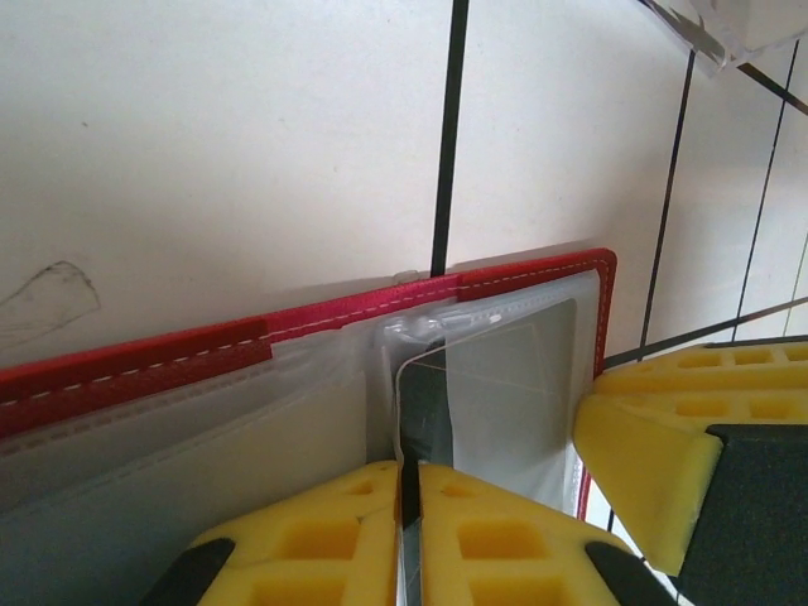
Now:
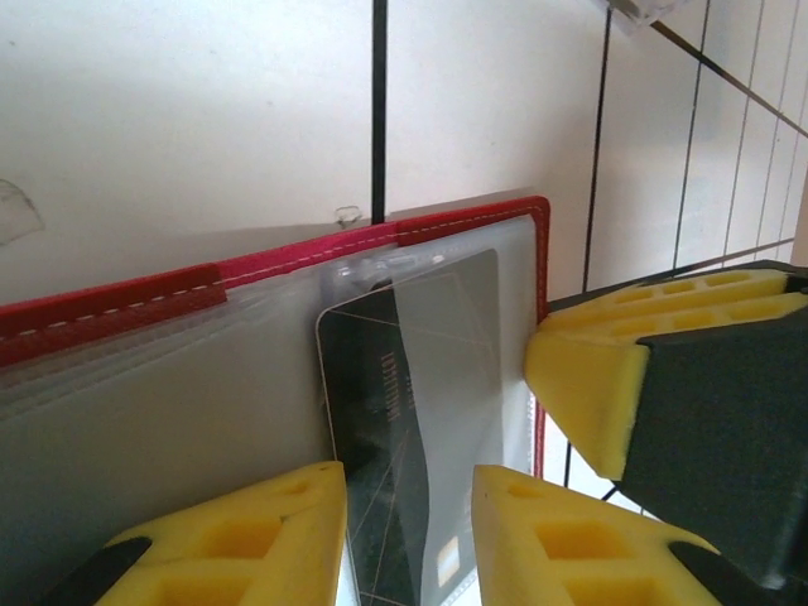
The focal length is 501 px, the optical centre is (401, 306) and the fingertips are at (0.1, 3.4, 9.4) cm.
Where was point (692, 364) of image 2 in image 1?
[772, 465]
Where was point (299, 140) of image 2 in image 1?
[363, 202]
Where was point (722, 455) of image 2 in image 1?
[801, 570]
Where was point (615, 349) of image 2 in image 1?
[681, 434]
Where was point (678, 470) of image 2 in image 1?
[747, 577]
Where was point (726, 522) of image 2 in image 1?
out of view
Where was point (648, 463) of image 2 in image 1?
[711, 565]
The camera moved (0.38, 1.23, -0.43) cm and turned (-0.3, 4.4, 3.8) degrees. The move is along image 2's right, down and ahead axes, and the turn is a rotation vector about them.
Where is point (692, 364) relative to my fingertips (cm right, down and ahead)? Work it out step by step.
Match in image 1: (772, 465)
Lens distortion: small
Corrected for the turn = (772, 465) rotated by (0.3, -4.4, -3.8) degrees = (724, 432)
Disparity in y = 432 − 364 = 68 px
Pixels from centre = 432 − 306 = 126 px
Depth = (focal length × move down − pixels from centre × move ahead) / disparity = (501 × 1.23 − 126 × (-0.43)) / 68 = (616.23 − (-54.18)) / 68 = 670.41 / 68 = 9.9 cm
Right of the camera = (x − centre x) × depth / focal length = (692 − 401) × 9.9 / 501 = 5.8 cm
Down from the camera = (y − centre y) × depth / focal length = (364 − 306) × 9.9 / 501 = 1.1 cm
Offset = (right, down, depth) − fingertips = (5.8, 1.1, 9.9) − (0.1, 3.4, 9.4) = (5.7, -2.3, 0.5) cm
Is that point where the fingertips would close? no
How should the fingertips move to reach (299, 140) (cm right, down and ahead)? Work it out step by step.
Match in image 1: (363, 202)
Lens distortion: small
Corrected for the turn = (363, 202) rotated by (0.3, -4.4, -3.8) degrees = (317, 202)
Disparity in y = 202 − 140 = 62 px
Pixels from centre = 202 − 306 = -104 px
Depth = (focal length × move down − pixels from centre × move ahead) / disparity = (501 × 1.23 − (-104) × (-0.43)) / 62 = (616.23 − 44.72) / 62 = 571.51 / 62 = 9.2 cm
Right of the camera = (x − centre x) × depth / focal length = (299 − 401) × 9.2 / 501 = -1.9 cm
Down from the camera = (y − centre y) × depth / focal length = (140 − 306) × 9.2 / 501 = -3.0 cm
Offset = (right, down, depth) − fingertips = (-1.9, -3.0, 9.2) − (0.1, 3.4, 9.4) = (-2.0, -6.4, -0.2) cm
Is that point where the fingertips would close? no
